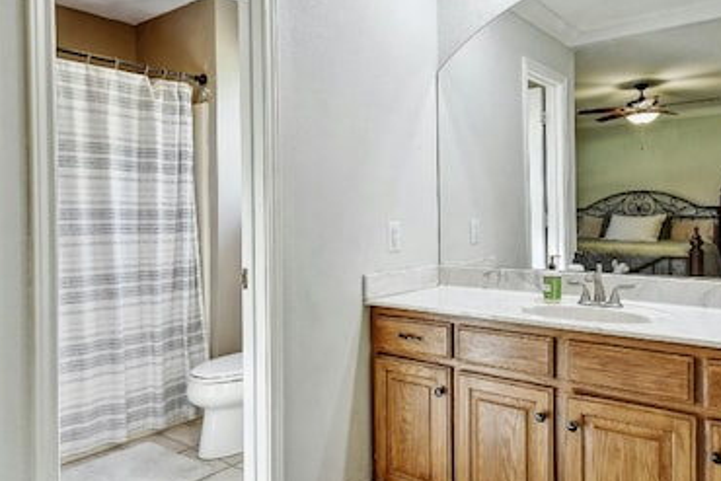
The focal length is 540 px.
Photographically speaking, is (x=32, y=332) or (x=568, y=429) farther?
(x=568, y=429)

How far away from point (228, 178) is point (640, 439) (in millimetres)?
2605

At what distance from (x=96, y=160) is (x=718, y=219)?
2954mm

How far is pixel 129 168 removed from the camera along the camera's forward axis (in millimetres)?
3058

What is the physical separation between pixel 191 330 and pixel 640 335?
2.54 meters

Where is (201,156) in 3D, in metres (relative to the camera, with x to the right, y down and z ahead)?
(-1.00, -0.54, 3.41)

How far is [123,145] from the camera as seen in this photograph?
3023mm

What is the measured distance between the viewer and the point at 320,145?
205 cm

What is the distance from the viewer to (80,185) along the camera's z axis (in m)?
2.88

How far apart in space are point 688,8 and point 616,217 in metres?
0.87

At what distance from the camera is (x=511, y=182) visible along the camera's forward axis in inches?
100

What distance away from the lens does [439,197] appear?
8.88 ft

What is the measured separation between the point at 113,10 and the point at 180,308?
6.49 ft

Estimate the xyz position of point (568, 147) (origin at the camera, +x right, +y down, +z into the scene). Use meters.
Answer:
(0.94, -0.43, 2.38)

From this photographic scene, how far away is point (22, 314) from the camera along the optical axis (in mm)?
1282

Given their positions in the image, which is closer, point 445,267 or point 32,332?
point 32,332

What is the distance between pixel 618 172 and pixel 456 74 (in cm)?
90

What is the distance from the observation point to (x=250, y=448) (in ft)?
6.46

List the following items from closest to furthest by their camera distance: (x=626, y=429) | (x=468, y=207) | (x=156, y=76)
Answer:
(x=626, y=429)
(x=468, y=207)
(x=156, y=76)

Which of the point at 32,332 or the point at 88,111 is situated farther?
the point at 88,111

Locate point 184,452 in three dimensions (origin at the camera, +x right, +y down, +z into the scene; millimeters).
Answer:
(-916, 1091, 2954)

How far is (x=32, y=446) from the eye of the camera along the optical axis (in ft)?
4.31

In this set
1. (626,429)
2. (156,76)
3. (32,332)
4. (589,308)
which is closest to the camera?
(32,332)
